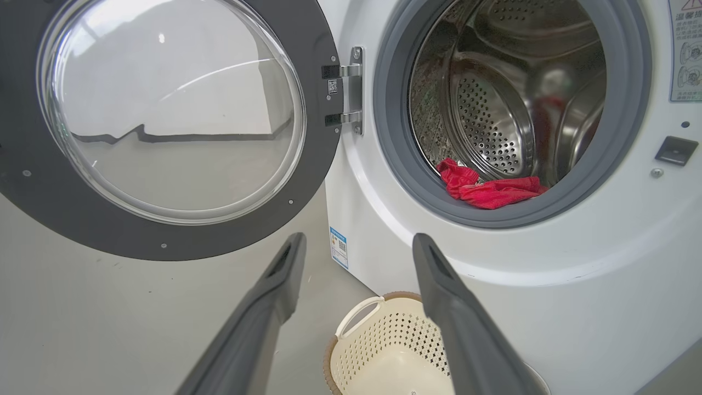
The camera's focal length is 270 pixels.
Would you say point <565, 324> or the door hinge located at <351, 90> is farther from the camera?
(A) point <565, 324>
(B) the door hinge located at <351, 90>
B
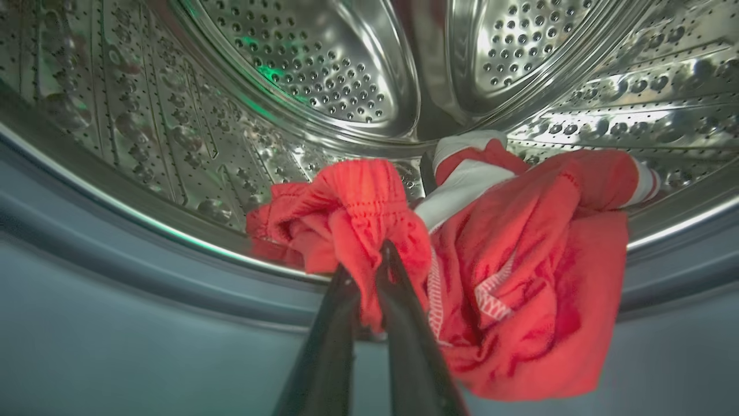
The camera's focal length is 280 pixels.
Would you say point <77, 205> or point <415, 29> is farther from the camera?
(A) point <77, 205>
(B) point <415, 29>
B
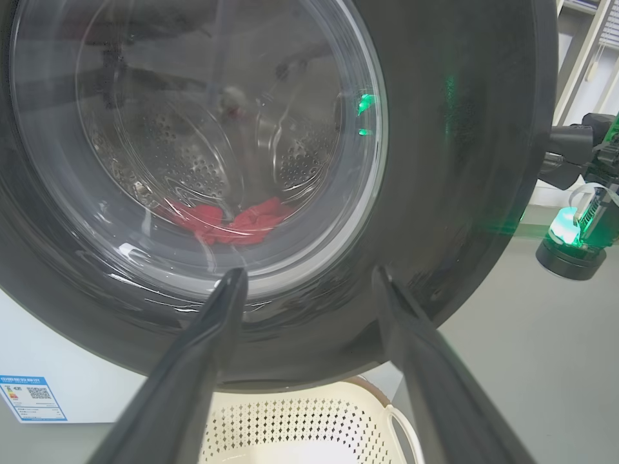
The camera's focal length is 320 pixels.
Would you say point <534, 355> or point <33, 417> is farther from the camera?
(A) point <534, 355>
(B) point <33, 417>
A
